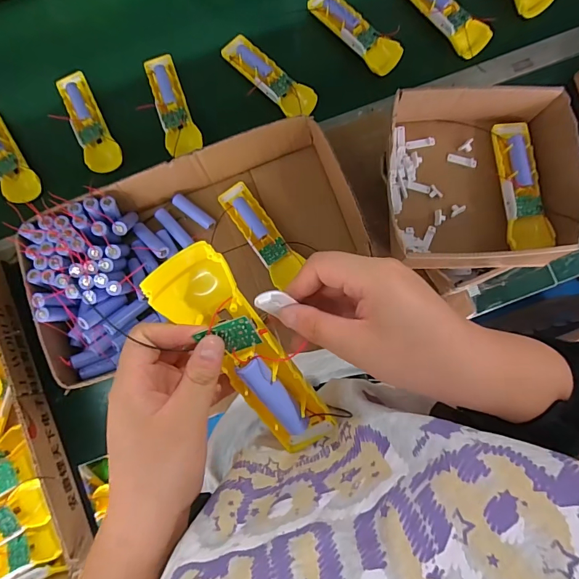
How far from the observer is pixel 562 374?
8.20 inches

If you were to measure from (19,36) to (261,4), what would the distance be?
490 mm

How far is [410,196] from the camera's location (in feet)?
1.616

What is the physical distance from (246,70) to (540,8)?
44.9 cm

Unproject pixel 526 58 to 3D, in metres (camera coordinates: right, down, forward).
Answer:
(0.353, -0.344, 0.579)

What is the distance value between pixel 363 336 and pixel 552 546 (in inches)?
4.33

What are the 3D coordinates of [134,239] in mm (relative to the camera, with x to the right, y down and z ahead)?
(-217, -70, 546)

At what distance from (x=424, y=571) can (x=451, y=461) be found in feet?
0.148

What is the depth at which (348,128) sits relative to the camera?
58.0 cm

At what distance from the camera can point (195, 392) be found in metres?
0.215

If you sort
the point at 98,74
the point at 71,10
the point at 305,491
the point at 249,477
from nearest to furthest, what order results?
1. the point at 305,491
2. the point at 249,477
3. the point at 71,10
4. the point at 98,74

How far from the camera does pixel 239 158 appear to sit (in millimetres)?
531

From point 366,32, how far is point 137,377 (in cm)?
58.5

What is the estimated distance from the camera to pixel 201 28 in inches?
34.35

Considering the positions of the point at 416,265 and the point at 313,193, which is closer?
the point at 416,265

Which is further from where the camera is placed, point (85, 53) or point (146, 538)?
point (85, 53)

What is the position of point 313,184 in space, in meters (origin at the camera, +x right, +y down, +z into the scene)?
(0.034, -0.149, 0.552)

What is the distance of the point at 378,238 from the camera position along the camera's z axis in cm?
55.1

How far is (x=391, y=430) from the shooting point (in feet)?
0.705

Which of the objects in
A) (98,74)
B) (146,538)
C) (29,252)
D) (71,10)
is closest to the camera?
(146,538)

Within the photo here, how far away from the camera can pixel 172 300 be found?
0.781 feet

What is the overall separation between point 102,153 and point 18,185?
5.00 inches

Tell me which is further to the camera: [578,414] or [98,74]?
[98,74]
